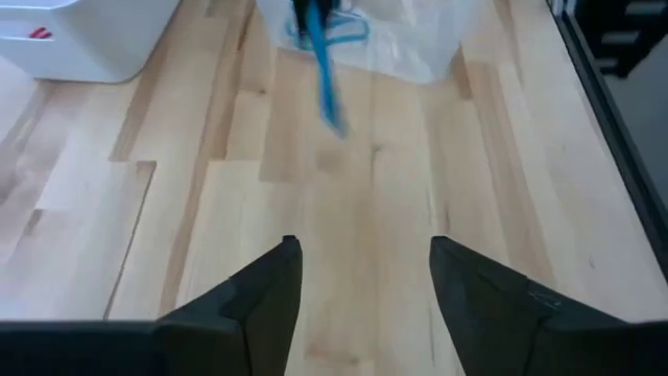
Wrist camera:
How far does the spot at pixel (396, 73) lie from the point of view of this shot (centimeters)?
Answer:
30.9
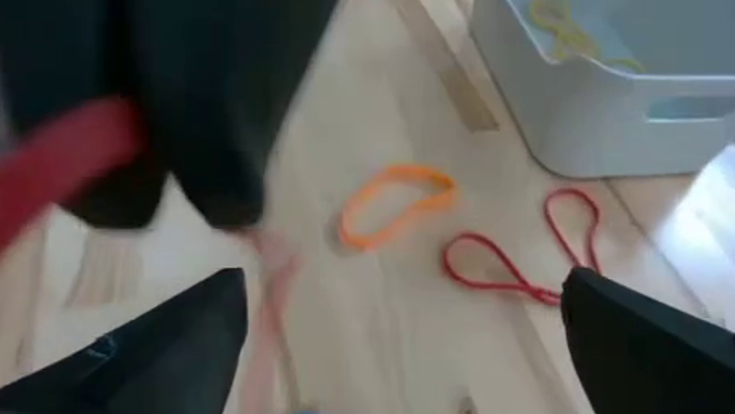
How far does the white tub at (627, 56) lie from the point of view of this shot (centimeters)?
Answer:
41.1
